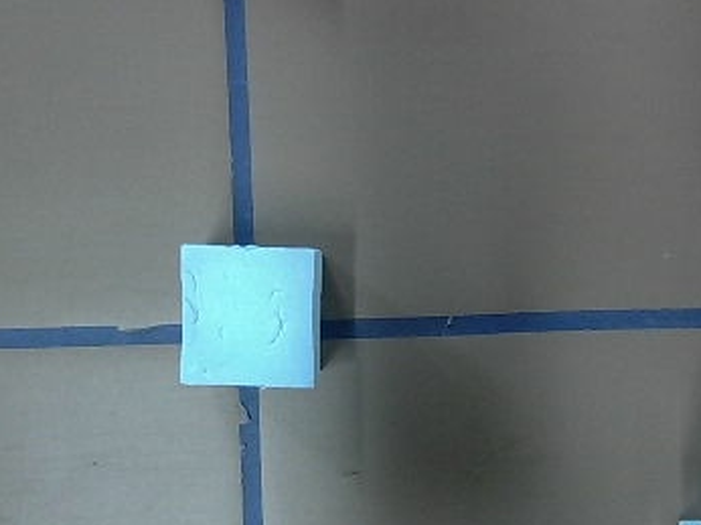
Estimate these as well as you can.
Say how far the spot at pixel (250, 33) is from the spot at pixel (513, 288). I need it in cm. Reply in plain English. 17.8 cm
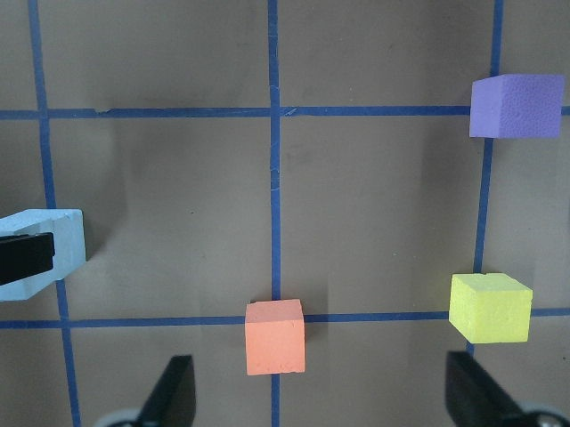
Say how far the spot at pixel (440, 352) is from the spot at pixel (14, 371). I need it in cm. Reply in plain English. 51.2 cm
